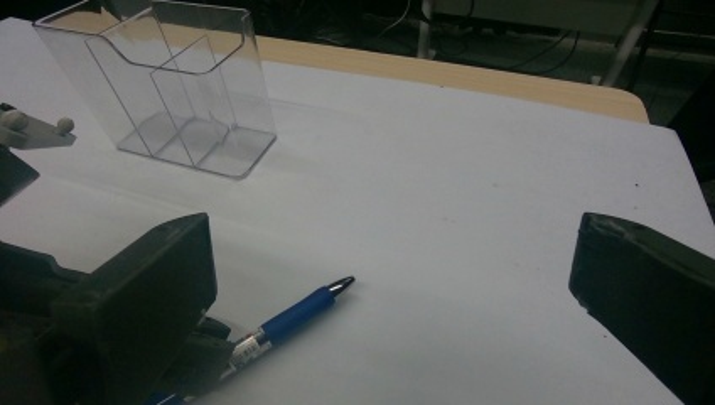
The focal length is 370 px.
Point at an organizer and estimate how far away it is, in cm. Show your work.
Pixel: (211, 124)
Edge pixels: (68, 75), (267, 96)
Size in the image = √((267 - 68)² + (96 - 75)²) = 200 px
True size ≈ 13.4 cm
Depth = focal length · true size / size in the image = 370 · 13.4 / 200 = 24.8 cm
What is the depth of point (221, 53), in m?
0.26
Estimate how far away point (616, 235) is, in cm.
7.2
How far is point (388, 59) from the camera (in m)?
0.44
